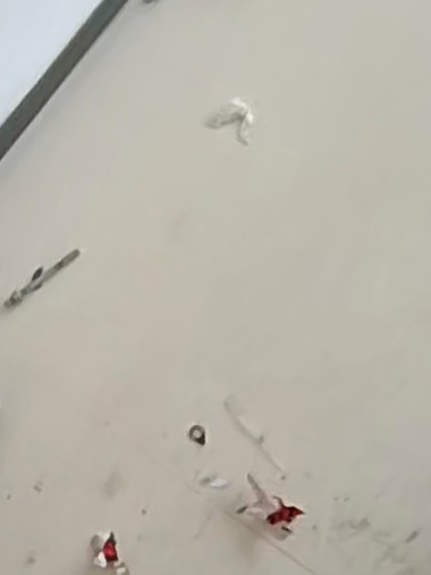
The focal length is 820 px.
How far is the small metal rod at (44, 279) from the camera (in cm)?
99.9
